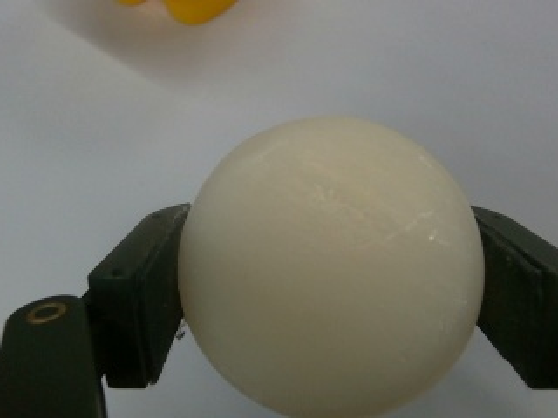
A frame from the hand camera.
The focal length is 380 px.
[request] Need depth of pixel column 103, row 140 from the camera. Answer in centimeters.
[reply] Approx. 18.4 centimeters.
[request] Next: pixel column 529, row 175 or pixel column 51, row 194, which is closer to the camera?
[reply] Pixel column 529, row 175.
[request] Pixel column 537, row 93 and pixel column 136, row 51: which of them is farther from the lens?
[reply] Pixel column 136, row 51.
